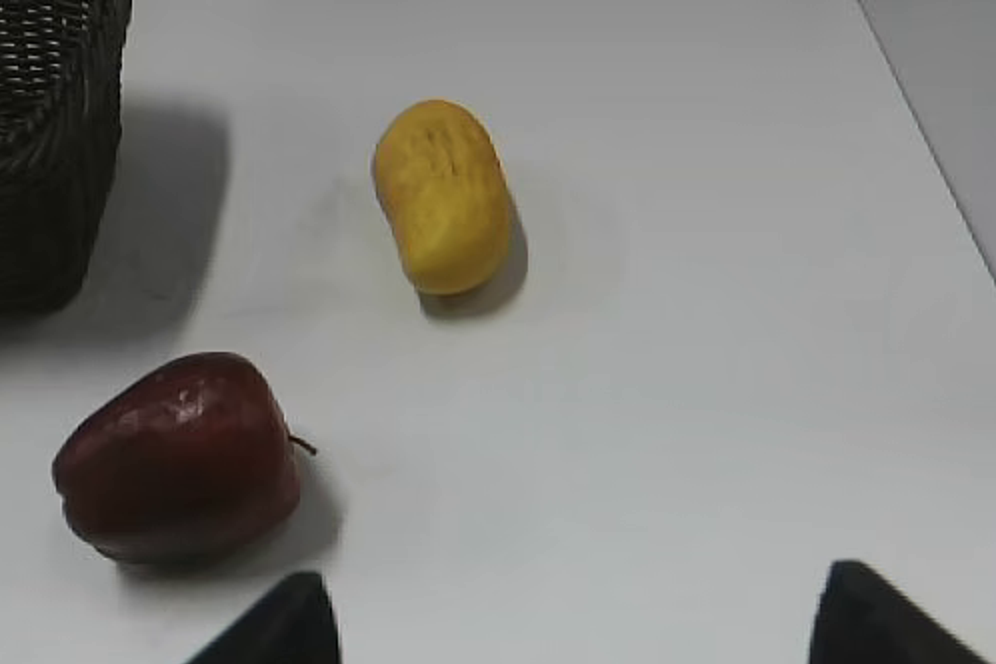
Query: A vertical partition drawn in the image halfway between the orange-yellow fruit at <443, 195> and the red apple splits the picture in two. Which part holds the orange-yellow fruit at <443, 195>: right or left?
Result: right
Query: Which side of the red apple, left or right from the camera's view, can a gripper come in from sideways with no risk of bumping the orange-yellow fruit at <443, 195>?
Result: left
